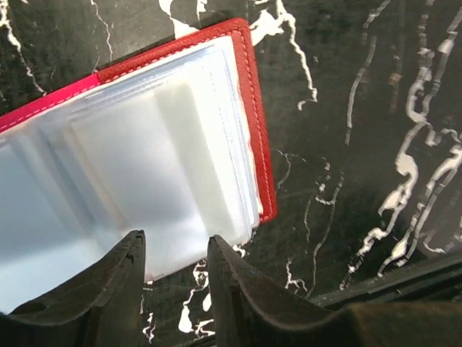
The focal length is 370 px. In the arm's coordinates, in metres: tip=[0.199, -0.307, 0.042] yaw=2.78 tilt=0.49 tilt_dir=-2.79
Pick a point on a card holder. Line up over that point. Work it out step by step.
Card holder: pixel (133, 152)
Where the gripper would land: (161, 219)
Offset right in the picture ≈ -0.011 m
Offset up in the picture ≈ 0.033 m
Picture right, in the arm's axes = (cos(yaw), sin(yaw)) = (cos(2.78), sin(2.78)) = (-0.935, 0.354)
Picture up, in the arm's axes = (-sin(yaw), cos(yaw)) = (-0.354, -0.935)
Move = offset right × picture right + offset up × picture up = -0.011 × (-0.935, 0.354) + 0.033 × (-0.354, -0.935) = (-0.001, -0.035) m
Goal = tip + move = (0.199, -0.307) + (-0.001, -0.035) = (0.198, -0.342) m
Distance to move = √((-0.001)² + (-0.035)²) = 0.035 m
Lined up to begin with (within 0.02 m)? 0.035 ≥ 0.02, so no
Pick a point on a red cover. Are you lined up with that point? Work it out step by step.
Red cover: pixel (235, 27)
Where the gripper would land: (161, 219)
Offset right in the picture ≈ 0.033 m
Offset up in the picture ≈ 0.076 m
Picture right, in the arm's axes = (cos(yaw), sin(yaw)) = (cos(2.78), sin(2.78)) = (-0.935, 0.354)
Picture up, in the arm's axes = (-sin(yaw), cos(yaw)) = (-0.354, -0.935)
Move = offset right × picture right + offset up × picture up = 0.033 × (-0.935, 0.354) + 0.076 × (-0.354, -0.935) = (-0.058, -0.059) m
Goal = tip + move = (0.199, -0.307) + (-0.058, -0.059) = (0.141, -0.366) m
Distance to move = √((-0.058)² + (-0.059)²) = 0.083 m
Lined up (within 0.02 m)? 0.083 ≥ 0.02, so no
